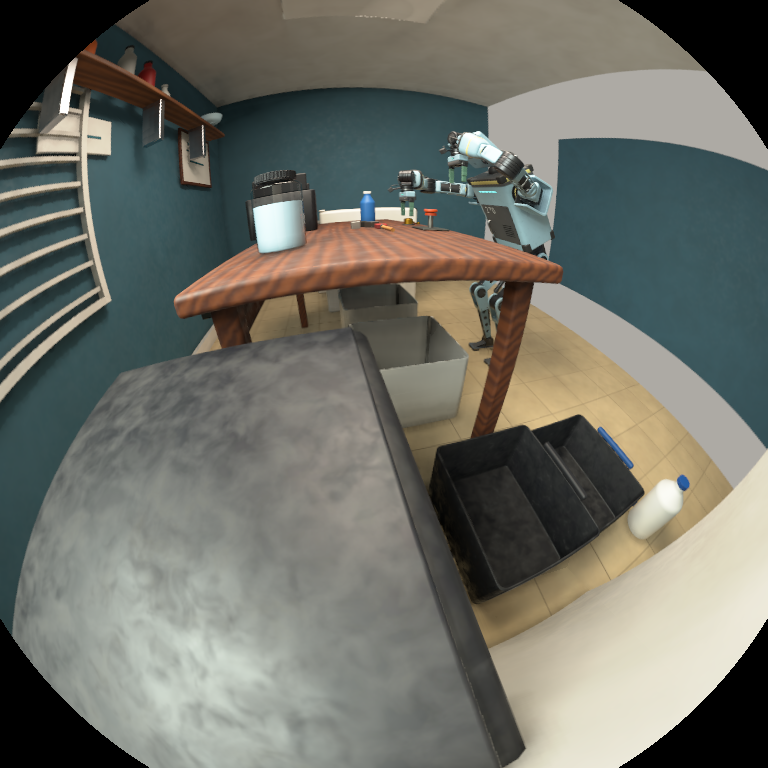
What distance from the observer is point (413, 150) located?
237.0 centimetres

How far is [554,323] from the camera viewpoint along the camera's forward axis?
2312mm

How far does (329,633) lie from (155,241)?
2101 millimetres

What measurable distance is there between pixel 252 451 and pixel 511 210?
1487mm

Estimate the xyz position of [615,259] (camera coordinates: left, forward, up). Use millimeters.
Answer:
(-3198, 2491, 1720)

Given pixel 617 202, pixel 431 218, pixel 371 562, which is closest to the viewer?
pixel 371 562

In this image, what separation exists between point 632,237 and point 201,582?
4.418m

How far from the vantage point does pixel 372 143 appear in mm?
2245

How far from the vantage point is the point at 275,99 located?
1629 mm

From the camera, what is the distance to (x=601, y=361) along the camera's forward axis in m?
1.751

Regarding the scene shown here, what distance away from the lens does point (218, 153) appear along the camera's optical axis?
1857 mm

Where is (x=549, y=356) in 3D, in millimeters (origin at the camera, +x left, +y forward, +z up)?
(-1263, 1798, 210)

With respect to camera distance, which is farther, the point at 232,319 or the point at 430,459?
the point at 430,459

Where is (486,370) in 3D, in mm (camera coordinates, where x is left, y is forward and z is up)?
(-657, 1654, 87)

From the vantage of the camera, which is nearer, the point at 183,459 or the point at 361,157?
the point at 183,459

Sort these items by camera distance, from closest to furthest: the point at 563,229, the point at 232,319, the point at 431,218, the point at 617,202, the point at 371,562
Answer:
the point at 371,562 → the point at 232,319 → the point at 431,218 → the point at 617,202 → the point at 563,229

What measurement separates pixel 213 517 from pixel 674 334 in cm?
406.1

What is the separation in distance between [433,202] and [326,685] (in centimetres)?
373.6

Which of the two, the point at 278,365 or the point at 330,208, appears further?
the point at 330,208

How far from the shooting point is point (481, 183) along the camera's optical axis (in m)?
1.114

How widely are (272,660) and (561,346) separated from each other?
246.0cm

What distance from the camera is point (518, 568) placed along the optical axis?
27.36 inches

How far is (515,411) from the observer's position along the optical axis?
4.399 ft
